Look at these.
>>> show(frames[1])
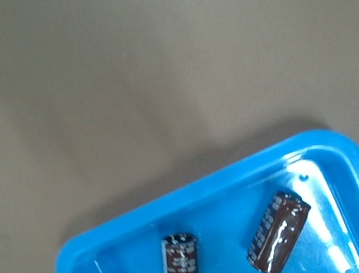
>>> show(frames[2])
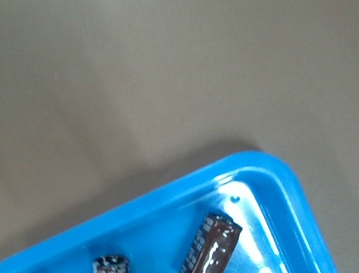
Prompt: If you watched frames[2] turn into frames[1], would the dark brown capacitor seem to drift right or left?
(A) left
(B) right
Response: B

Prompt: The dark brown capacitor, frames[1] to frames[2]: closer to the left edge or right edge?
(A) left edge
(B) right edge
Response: A

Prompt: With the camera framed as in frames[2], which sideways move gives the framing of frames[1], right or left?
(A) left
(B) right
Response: A

